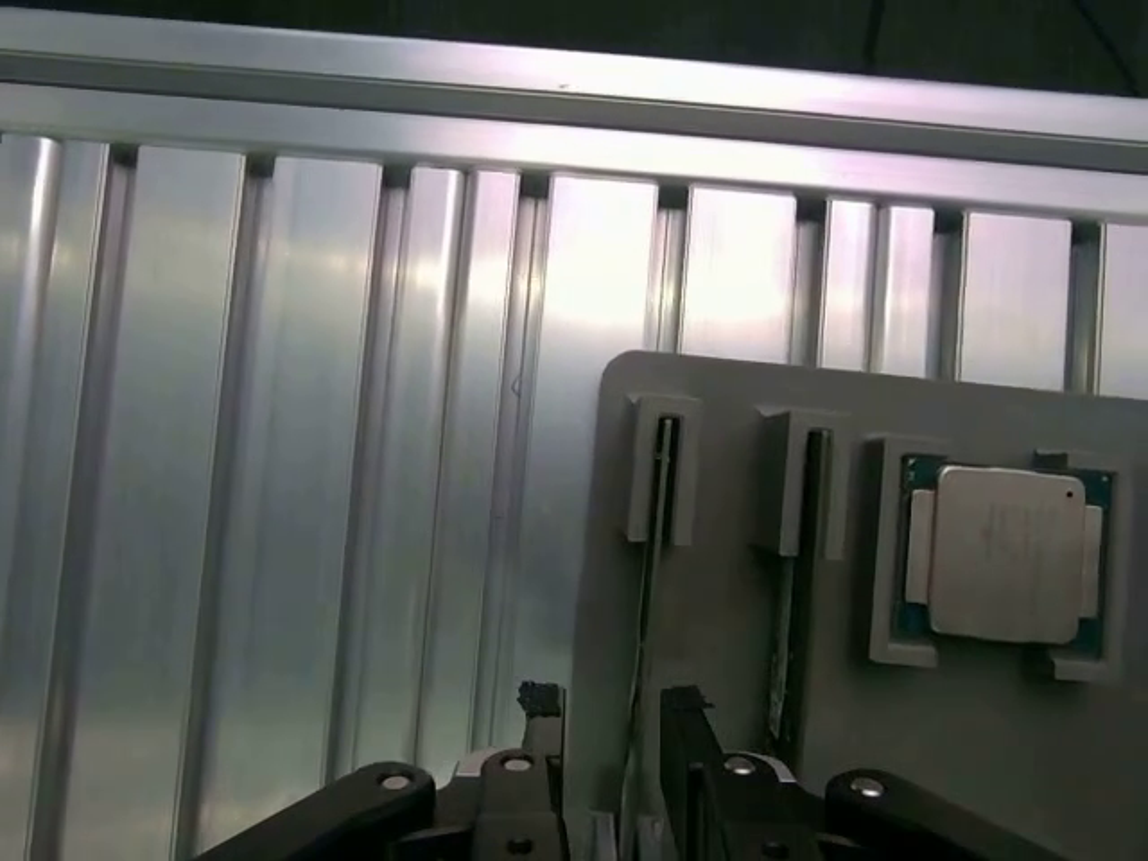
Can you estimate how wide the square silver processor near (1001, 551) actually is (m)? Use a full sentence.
The physical width of the square silver processor near (1001, 551) comes out to 0.038 metres.
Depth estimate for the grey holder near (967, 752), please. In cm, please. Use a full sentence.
The camera sees the grey holder near (967, 752) at a depth of 18.6 centimetres.
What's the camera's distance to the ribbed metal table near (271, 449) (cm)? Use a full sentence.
The camera is separated from the ribbed metal table near (271, 449) by 20.0 centimetres.
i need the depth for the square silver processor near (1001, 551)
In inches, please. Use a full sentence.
The distance from the camera to the square silver processor near (1001, 551) is 6.9 inches.
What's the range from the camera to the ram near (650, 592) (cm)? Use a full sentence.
Measured from the camera, the ram near (650, 592) is 18.6 centimetres away.
